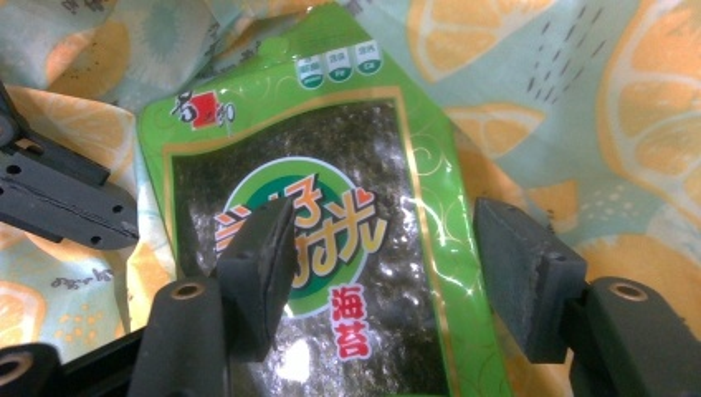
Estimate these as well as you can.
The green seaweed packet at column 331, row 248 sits 10.3 centimetres from the camera.
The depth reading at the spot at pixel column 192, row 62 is 13.6 centimetres.
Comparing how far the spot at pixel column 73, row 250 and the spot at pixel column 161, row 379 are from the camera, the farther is the spot at pixel column 73, row 250.
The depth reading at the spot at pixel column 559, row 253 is 6.8 centimetres.
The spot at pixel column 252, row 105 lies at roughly 12.4 centimetres from the camera.
